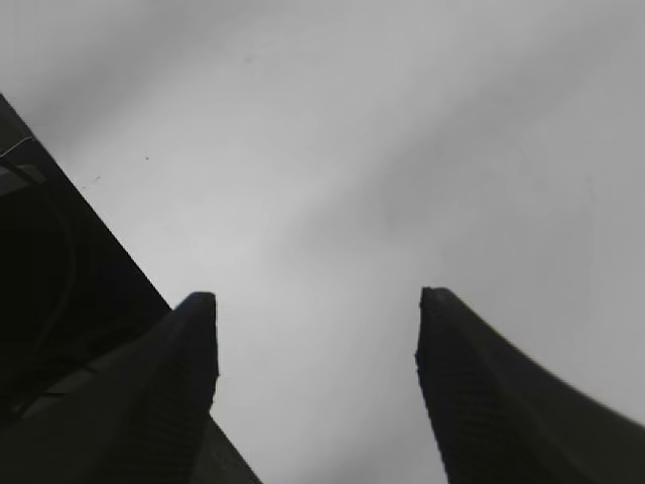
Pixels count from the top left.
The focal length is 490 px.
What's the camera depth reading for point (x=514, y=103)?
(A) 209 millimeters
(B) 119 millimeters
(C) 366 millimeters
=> (C) 366 millimeters
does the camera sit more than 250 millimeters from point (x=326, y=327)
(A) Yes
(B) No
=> (A) Yes
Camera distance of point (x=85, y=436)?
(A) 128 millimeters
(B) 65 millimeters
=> (B) 65 millimeters
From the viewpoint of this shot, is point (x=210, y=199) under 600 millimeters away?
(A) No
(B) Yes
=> (B) Yes
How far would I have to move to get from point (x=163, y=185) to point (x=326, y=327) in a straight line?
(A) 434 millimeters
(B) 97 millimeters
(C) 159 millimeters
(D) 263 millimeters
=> (C) 159 millimeters
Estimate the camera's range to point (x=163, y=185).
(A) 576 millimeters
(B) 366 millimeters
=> (B) 366 millimeters
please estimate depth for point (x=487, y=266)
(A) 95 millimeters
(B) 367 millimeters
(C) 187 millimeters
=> (B) 367 millimeters
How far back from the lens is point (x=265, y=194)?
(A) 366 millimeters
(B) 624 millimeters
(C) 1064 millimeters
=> (A) 366 millimeters
